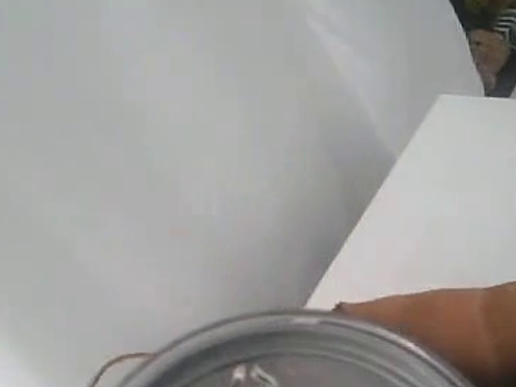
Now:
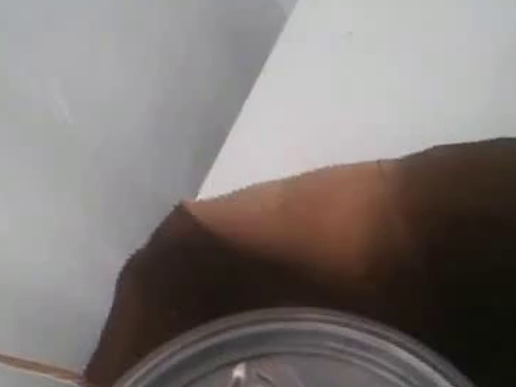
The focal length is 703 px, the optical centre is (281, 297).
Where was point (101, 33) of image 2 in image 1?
[256, 166]
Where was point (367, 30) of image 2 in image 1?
[460, 180]
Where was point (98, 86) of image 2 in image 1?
[247, 204]
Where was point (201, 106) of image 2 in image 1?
[319, 224]
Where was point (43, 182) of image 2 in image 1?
[197, 271]
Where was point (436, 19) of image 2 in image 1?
out of view
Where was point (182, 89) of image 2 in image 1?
[307, 210]
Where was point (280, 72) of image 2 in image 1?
[386, 204]
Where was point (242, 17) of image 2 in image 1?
[361, 160]
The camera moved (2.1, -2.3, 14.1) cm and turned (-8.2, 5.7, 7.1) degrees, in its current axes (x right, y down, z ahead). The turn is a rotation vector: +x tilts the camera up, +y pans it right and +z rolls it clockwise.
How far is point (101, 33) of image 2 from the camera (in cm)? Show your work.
Same point in image 1: (256, 166)
Lens distortion: small
With the camera's turn undone = (256, 166) rotated by (8.2, -5.7, -7.1) degrees = (160, 65)
Disparity in x = 160 - 101 = 59 px
Pixels from centre = 160 - 281 = -121 px
Depth = (focal length * move right - pixels from centre * move ahead) / disparity = (703 * 2.1 - (-121) * 14.1) / 59 = (1476.3 - (-1706.1)) / 59 = 3182.4 / 59 = 53.9 cm
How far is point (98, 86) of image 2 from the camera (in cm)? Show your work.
Same point in image 1: (247, 204)
Lens distortion: small
With the camera's turn undone = (247, 204) rotated by (8.2, -5.7, -7.1) degrees = (156, 107)
Disparity in x = 156 - 98 = 58 px
Pixels from centre = 156 - 281 = -125 px
Depth = (focal length * move right - pixels from centre * move ahead) / disparity = (703 * 2.1 - (-125) * 14.1) / 58 = (1476.3 - (-1762.5)) / 58 = 3238.8 / 58 = 55.8 cm
